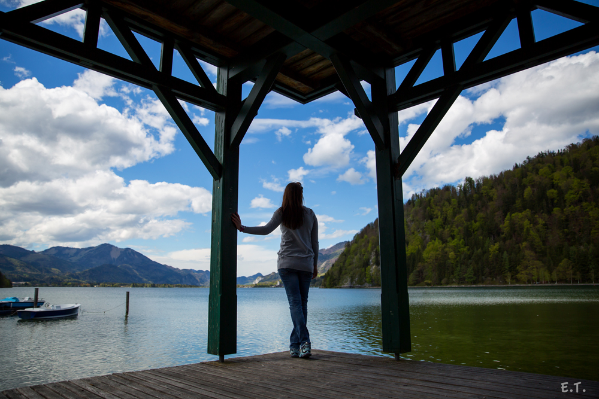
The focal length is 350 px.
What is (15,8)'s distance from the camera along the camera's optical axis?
2.37 metres

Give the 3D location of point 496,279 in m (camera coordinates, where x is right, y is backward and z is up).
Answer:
(42.96, -75.56, -17.34)

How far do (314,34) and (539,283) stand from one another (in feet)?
276

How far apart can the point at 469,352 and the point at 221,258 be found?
365 inches

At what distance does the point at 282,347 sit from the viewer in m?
12.7

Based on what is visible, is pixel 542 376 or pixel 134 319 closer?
pixel 542 376

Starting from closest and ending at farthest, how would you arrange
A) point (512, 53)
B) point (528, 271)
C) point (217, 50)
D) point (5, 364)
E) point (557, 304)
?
point (512, 53)
point (217, 50)
point (5, 364)
point (557, 304)
point (528, 271)

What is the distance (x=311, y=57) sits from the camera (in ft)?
12.7

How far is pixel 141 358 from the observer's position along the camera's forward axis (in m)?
11.5

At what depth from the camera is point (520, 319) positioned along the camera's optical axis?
16797mm

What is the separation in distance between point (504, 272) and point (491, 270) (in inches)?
98.3

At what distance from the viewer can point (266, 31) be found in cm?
335

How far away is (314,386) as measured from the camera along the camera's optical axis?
88.6 inches

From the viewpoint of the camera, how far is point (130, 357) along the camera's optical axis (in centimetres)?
1170

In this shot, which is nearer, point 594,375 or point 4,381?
point 594,375

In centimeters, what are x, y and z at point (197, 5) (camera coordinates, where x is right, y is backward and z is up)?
(-89, -303, 169)

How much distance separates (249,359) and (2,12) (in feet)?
10.8

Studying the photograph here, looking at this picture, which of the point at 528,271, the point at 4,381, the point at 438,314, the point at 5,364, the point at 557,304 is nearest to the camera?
the point at 4,381

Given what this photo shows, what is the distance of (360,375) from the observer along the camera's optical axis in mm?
2570

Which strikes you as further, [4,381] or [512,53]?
[4,381]

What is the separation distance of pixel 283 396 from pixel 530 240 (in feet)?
305

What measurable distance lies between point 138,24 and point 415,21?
256 centimetres

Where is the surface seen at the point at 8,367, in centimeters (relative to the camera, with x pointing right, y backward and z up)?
(-885, -1055, -511)
